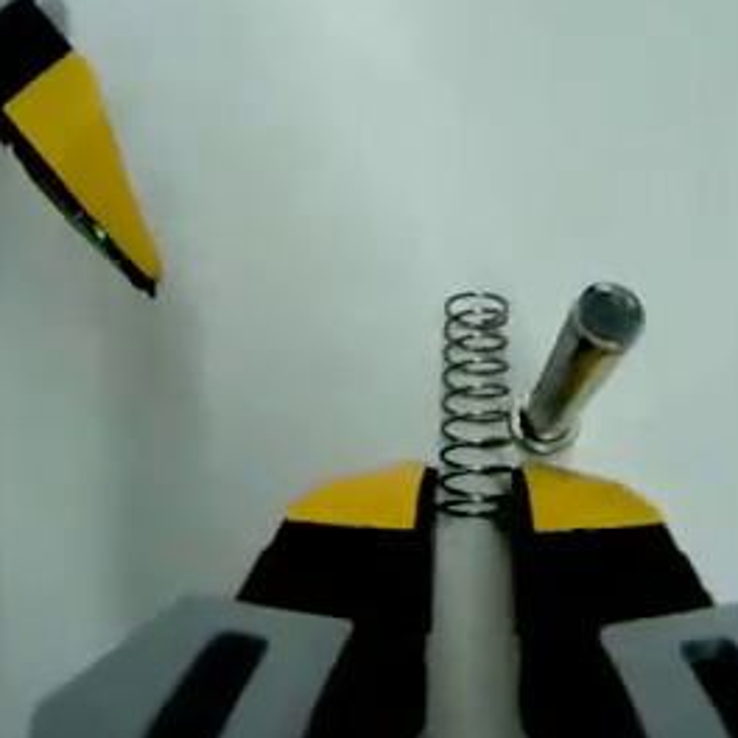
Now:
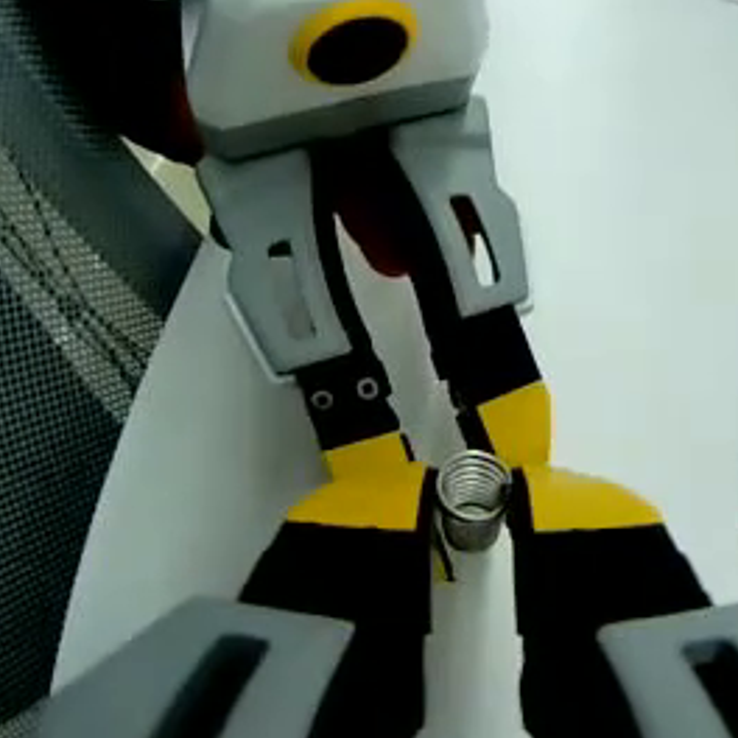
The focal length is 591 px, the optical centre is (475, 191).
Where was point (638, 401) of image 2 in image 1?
[287, 248]
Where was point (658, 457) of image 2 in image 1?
[321, 324]
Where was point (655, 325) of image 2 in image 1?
[313, 144]
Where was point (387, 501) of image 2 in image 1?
on the gripper
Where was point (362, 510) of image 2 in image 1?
on the gripper
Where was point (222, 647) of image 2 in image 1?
on the gripper
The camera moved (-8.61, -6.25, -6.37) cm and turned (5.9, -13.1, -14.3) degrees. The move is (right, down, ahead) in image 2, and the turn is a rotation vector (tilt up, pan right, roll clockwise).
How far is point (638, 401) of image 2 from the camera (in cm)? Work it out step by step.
Same point in image 1: (287, 248)
Lens distortion: too large to triangulate
Depth by eye ≈ 22.3 cm
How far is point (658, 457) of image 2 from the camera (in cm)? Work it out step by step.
Same point in image 1: (321, 324)
Lens distortion: too large to triangulate
Depth by eye ≈ 20.6 cm
